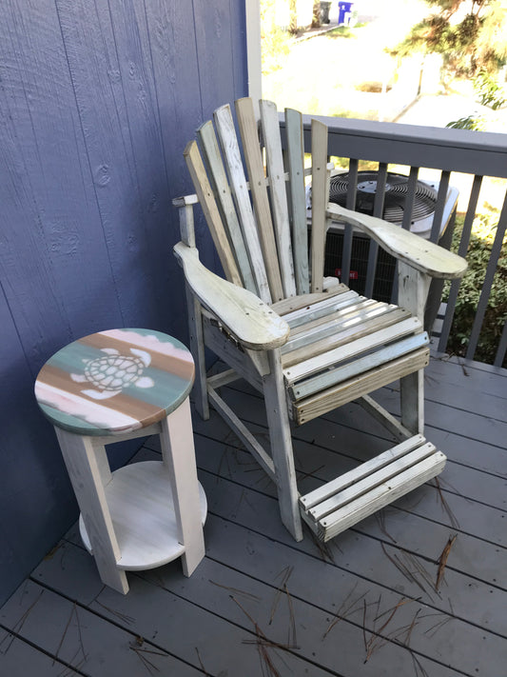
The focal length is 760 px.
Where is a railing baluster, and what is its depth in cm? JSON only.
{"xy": [461, 252], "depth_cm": 290.1}
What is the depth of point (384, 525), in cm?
246.4
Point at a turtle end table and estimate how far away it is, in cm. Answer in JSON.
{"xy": [119, 412], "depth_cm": 196.3}
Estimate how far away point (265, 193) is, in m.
2.64
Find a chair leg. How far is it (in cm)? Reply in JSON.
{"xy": [282, 447], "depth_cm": 230.5}
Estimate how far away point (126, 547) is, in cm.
225.4
